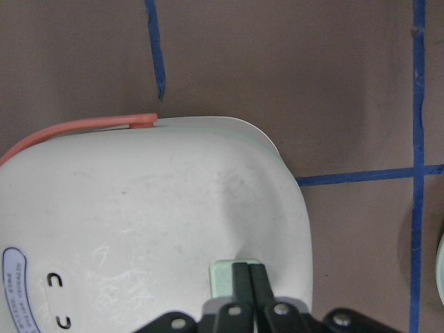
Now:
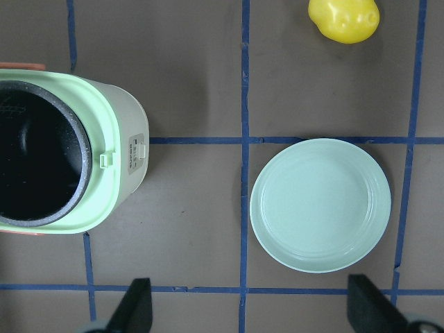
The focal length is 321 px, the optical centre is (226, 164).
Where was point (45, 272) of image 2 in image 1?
out of view
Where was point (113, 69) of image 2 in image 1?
[219, 89]
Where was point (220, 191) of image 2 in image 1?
[380, 244]
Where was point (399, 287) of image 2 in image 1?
out of view
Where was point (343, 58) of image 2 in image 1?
out of view
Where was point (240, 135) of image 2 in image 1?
[411, 165]
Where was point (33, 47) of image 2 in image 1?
[104, 71]
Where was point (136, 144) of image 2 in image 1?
hidden
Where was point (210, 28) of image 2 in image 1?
[363, 11]
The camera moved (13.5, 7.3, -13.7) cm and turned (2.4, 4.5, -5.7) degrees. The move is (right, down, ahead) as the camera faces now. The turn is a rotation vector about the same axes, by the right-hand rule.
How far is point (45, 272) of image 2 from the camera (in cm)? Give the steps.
In image 1: out of view, so can't triangulate
Depth: about 51.6 cm
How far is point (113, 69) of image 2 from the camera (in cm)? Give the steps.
In image 1: (219, 89)
Lens distortion: small
Without the rotation = (219, 89) rotated by (-2.4, -4.5, 5.7) degrees = (201, 101)
Shift in x = 201 - 113 = 88 px
Pixels from centre = 201 - 226 = -25 px
Depth = (focal length * move right - pixels from centre * move ahead) / shift = (321 * 13.5 - (-25) * (-13.7)) / 88 = (4333.5 - 342.5) / 88 = 3991 / 88 = 45.4 cm
